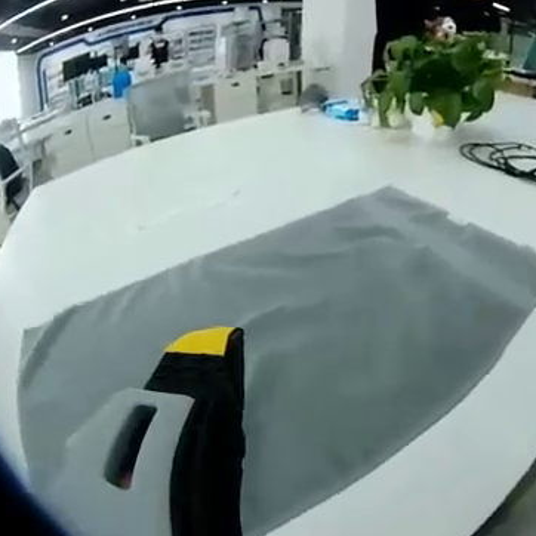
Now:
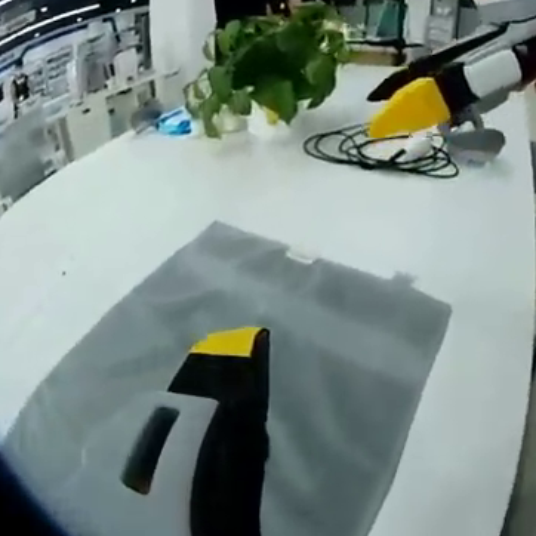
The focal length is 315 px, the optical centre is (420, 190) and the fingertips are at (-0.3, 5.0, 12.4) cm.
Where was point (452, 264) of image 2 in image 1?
out of view
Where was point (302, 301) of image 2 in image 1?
[455, 246]
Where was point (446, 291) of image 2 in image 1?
out of view
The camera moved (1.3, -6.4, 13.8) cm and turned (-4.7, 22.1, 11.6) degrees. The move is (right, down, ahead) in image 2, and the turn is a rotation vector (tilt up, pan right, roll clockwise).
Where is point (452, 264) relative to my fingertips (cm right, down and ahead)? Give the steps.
In image 1: out of view, so can't triangulate
Estimated depth ~ 36.1 cm
Right of the camera = (x - centre x) * depth / focal length = (452 - 420) * 36.1 / 315 = 3.7 cm
Down from the camera = (y - centre y) * depth / focal length = (264 - 190) * 36.1 / 315 = 8.5 cm
Offset = (right, down, depth) - fingertips = (3.7, 8.5, 36.1) - (-0.3, 5.0, 12.4) = (4.0, 3.5, 23.7) cm
Between the fingers? no
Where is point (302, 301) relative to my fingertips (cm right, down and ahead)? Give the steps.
In image 1: (455, 246)
Lens distortion: too large to triangulate
Estimated depth ~ 28.7 cm
Right of the camera ~ -11.9 cm
Down from the camera ~ 11.1 cm
Offset = (right, down, depth) - fingertips = (-11.9, 11.1, 28.7) - (-0.3, 5.0, 12.4) = (-11.6, 6.1, 16.3) cm
Between the fingers? no
